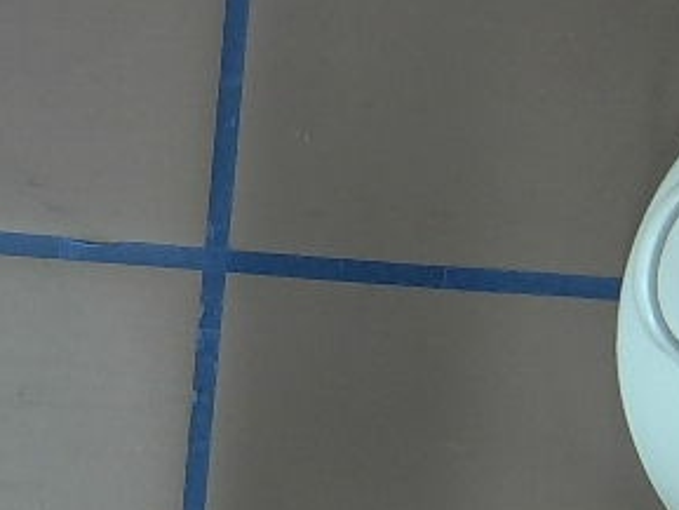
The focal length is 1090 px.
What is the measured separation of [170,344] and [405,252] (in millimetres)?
108

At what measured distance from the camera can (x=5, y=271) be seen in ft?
1.477

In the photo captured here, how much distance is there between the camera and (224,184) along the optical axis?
459 mm

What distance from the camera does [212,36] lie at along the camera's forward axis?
45.3 cm

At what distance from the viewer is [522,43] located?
1.538 feet

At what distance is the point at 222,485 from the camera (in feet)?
1.543

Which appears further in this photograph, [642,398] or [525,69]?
[525,69]

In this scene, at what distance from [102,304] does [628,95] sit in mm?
237

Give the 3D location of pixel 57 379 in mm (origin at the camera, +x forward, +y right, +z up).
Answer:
(457, -121, -54)

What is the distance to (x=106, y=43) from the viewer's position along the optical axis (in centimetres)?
44.8

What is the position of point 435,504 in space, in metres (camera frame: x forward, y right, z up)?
(0.483, 0.042, -0.110)

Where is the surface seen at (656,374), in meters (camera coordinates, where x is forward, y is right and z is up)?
(0.417, 0.115, -0.045)

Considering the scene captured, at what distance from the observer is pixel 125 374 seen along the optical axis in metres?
0.461

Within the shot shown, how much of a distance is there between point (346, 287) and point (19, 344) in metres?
0.142

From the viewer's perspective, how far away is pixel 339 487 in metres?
0.477

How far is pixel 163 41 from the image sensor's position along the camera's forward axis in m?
0.450

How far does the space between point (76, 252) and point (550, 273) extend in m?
0.202

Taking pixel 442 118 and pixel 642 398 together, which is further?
pixel 442 118

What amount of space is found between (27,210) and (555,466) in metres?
0.255

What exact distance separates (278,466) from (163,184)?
13.3 cm

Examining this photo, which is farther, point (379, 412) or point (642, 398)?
point (379, 412)
